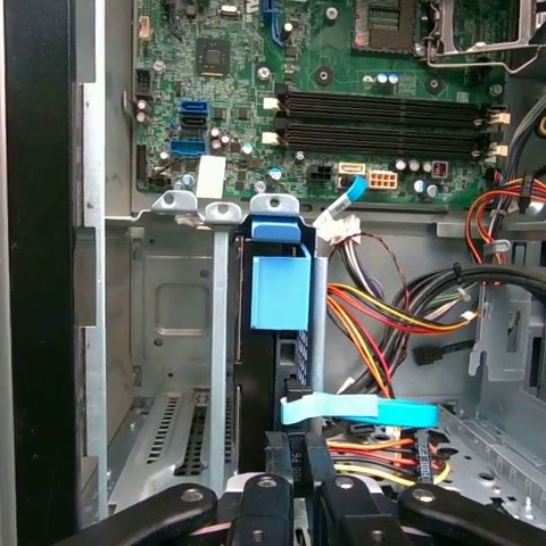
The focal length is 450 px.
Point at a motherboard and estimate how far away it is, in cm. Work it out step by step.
Location: (294, 97)
Endpoints: (135, 103), (501, 103)
Span in pixels = 501 - 135 = 366 px
Actual span ≈ 24.1 cm
Depth = focal length * actual span / span in pixels = 450 * 24.1 / 366 = 29.6 cm
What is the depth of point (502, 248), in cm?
28.0
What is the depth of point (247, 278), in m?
0.16
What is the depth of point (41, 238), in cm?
13.5
